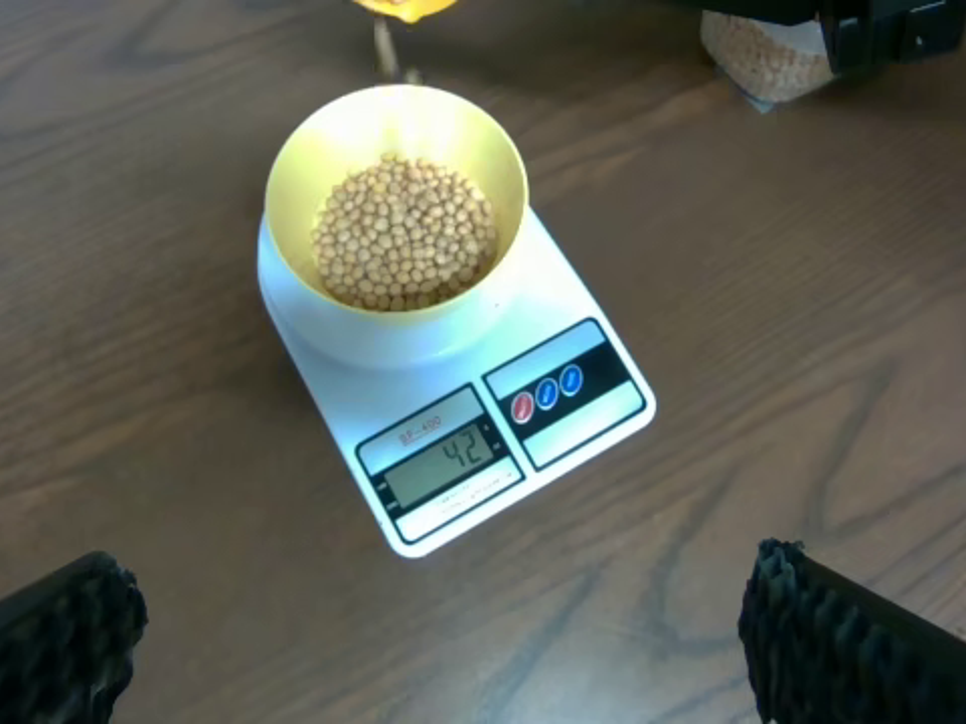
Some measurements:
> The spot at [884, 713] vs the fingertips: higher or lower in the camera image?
lower
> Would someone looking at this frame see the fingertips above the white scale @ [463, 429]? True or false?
false
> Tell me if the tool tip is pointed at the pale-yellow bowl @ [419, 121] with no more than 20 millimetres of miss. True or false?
false
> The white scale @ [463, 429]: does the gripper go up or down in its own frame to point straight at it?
down
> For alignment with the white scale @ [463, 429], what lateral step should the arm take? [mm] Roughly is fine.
right: 10 millimetres
